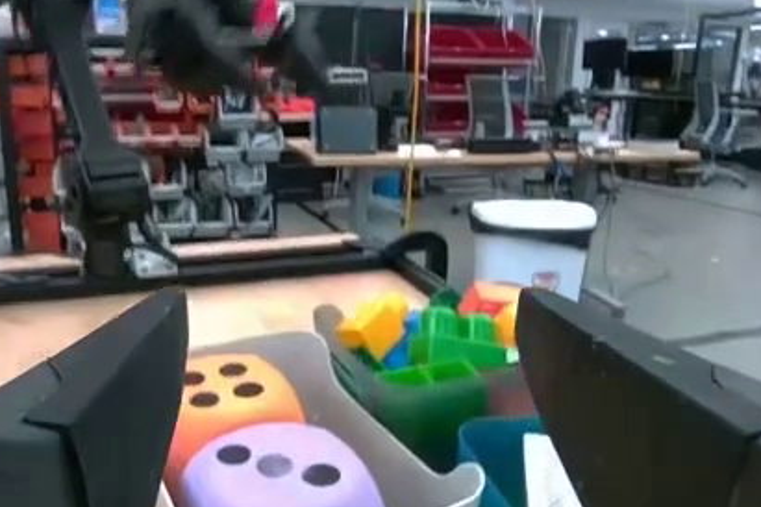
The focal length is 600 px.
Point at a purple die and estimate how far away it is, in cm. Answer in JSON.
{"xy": [278, 483], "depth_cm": 26.2}
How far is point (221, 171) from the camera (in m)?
2.387
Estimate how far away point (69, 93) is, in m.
0.700
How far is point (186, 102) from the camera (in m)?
2.359
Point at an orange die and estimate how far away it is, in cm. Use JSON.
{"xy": [236, 395], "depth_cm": 34.1}
